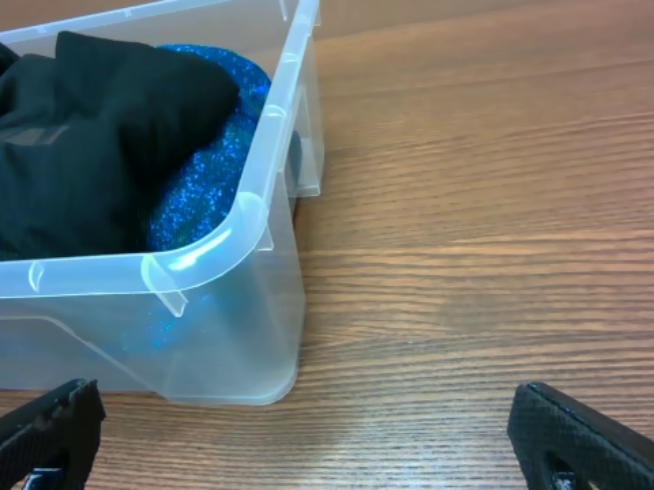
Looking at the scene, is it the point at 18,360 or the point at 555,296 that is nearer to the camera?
the point at 18,360

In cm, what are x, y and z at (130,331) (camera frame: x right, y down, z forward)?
(-8.1, 3.6, 17.8)

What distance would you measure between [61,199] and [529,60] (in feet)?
1.45

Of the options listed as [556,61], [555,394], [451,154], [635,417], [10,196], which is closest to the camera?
[555,394]

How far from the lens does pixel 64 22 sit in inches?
13.75

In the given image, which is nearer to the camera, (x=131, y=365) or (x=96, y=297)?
(x=96, y=297)

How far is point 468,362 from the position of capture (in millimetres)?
240

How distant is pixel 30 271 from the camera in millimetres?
141

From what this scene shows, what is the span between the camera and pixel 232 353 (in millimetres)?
195

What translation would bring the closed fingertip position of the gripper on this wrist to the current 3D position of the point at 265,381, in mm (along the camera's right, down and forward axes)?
(-27, 36, 132)

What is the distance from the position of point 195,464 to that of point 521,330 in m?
0.19

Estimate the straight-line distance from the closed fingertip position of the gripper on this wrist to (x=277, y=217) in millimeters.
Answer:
114

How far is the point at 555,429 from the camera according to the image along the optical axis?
3.16 inches

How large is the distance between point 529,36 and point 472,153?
0.714 ft

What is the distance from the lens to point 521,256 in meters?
0.28

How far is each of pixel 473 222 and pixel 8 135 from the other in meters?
0.28

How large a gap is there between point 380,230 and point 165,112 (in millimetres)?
166

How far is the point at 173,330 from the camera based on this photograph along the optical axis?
0.18 m

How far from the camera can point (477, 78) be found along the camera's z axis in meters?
0.44

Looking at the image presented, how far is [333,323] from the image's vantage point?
27.1 cm

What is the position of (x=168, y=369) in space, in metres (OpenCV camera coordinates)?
(-0.079, 0.062, 0.216)

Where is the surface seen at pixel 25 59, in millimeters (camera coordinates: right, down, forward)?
(-185, -114, 259)

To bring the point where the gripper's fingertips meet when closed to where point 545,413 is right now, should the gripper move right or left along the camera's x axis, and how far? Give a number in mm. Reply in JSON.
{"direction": "right", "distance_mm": 45}

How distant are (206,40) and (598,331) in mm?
333

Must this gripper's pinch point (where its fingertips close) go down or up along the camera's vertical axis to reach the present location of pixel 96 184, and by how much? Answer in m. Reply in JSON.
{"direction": "up", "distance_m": 0.060}

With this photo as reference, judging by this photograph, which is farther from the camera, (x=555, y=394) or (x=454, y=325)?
(x=454, y=325)

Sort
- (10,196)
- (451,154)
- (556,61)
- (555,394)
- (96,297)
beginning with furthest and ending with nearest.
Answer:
1. (556,61)
2. (451,154)
3. (10,196)
4. (96,297)
5. (555,394)
